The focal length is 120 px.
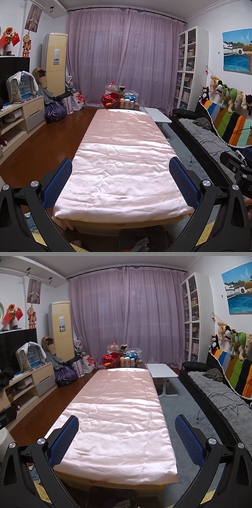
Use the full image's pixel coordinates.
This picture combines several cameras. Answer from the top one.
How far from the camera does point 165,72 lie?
7.822ft

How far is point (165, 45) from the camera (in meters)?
2.13

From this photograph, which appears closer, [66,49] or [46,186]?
[46,186]

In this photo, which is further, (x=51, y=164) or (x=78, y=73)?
(x=78, y=73)

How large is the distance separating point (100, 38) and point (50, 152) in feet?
7.76

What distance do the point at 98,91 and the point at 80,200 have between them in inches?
97.65

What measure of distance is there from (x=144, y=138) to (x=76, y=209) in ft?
1.89

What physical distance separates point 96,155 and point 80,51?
2.49m

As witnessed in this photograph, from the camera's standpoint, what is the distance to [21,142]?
105.7 cm

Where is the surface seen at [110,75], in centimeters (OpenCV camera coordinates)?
(-32.4, -107.3, 238.7)

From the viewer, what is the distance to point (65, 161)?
0.10 m

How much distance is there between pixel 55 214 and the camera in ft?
0.81

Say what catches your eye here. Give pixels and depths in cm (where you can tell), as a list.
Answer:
- cluttered TV cabinet [14, 120]
- red basket [110, 99]: 127.5 cm
- pink satin cloth [121, 155]: 58.2 cm

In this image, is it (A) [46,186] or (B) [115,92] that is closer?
(A) [46,186]

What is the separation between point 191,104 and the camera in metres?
1.96

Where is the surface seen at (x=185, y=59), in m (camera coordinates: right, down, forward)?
(1.245, -1.352, 1.960)

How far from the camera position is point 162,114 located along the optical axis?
170.4 cm

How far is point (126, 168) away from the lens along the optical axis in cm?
49.6
